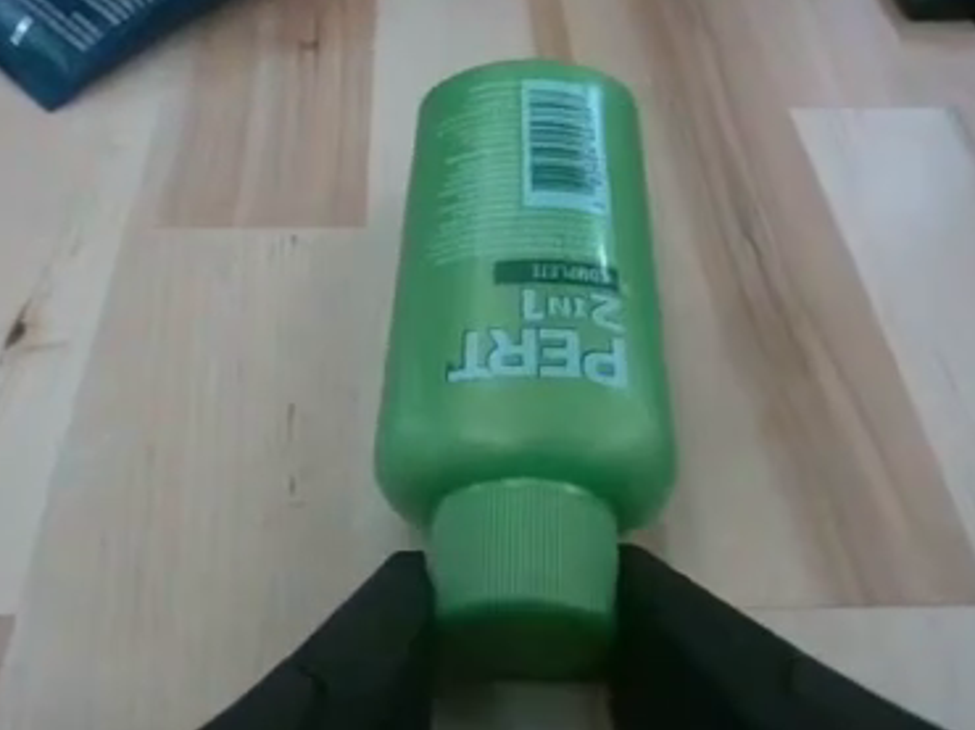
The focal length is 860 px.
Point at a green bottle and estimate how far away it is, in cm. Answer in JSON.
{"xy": [528, 451], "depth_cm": 9.6}
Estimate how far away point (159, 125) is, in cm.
17.3
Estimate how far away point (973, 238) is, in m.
0.159
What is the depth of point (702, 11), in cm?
20.3
